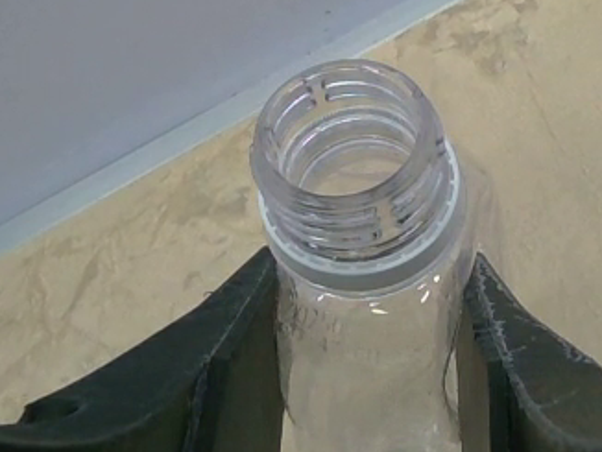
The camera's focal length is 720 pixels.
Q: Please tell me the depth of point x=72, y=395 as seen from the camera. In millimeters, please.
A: 87 millimeters
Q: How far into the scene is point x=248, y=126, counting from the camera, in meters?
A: 0.383 meters
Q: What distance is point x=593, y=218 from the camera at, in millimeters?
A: 295 millimeters
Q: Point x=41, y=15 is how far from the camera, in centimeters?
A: 33.8 centimeters
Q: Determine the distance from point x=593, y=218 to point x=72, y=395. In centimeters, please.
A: 25.8 centimeters
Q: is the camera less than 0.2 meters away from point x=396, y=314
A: yes
